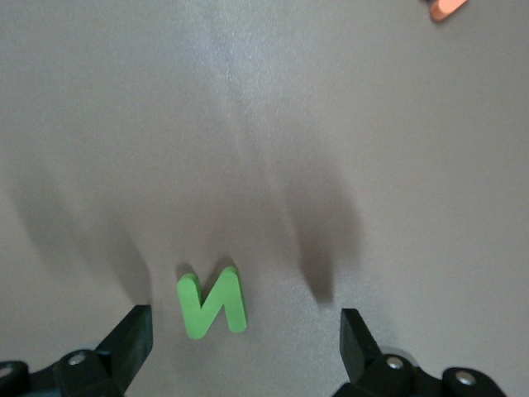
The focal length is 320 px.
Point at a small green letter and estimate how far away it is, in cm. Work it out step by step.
Position in the image: (199, 313)
Endpoints: (182, 308), (242, 298)
Size in the image = sqrt((242 - 182)^2 + (308 - 298)^2) = 61 px
Actual size ≈ 3.0 cm
Depth = focal length * actual size / size in the image = 320 * 3.0 / 61 = 15.7 cm
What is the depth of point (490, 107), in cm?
15.2
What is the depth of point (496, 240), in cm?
16.2
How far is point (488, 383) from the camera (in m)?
0.094
